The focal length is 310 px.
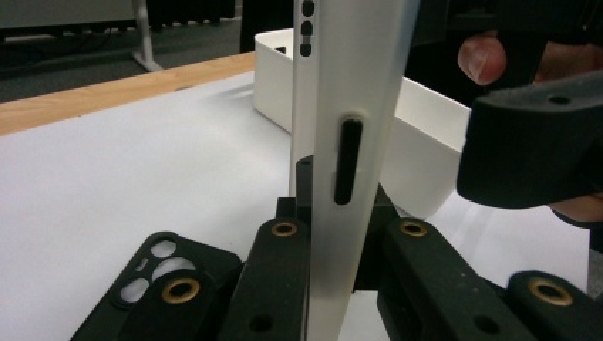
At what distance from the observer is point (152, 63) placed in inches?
66.12

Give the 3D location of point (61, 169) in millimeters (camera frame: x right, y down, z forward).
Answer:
(-216, 0, 277)

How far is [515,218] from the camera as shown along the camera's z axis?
35.6 centimetres

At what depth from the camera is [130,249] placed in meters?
0.233

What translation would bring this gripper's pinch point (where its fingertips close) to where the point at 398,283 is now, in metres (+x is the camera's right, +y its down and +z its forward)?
(0.012, 0.020, -0.041)

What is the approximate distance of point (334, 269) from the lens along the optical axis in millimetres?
80

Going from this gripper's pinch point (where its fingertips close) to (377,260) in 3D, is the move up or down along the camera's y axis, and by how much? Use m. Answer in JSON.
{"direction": "down", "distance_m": 0.018}

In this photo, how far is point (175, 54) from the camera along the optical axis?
1895mm

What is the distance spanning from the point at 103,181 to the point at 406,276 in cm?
29.1

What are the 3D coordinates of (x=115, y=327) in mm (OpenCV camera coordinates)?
(-111, 95, 183)

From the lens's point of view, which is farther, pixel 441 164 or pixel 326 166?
pixel 441 164

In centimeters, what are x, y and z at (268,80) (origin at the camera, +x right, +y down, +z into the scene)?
(-3.8, -10.7, 36.5)

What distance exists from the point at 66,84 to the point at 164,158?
154.8 cm

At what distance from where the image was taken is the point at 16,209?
23.9 centimetres

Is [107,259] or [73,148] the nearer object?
[107,259]

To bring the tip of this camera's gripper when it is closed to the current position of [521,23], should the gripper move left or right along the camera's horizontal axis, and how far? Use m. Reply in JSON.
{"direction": "right", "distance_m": 0.070}

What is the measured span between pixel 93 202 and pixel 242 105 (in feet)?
0.720

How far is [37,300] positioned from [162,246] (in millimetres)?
78

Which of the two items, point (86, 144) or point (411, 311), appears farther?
point (86, 144)

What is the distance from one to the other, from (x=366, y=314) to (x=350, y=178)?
0.205 metres

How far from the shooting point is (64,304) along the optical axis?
19.6 cm

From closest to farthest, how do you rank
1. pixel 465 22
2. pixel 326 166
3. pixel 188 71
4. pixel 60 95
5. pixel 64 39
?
pixel 326 166 → pixel 465 22 → pixel 60 95 → pixel 188 71 → pixel 64 39

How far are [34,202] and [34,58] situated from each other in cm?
182.2

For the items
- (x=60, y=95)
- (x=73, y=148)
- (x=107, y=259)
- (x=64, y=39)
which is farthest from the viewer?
(x=64, y=39)

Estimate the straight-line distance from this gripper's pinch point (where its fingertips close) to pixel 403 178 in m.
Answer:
0.210

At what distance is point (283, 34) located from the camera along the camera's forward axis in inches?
15.17

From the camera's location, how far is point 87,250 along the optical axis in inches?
8.90
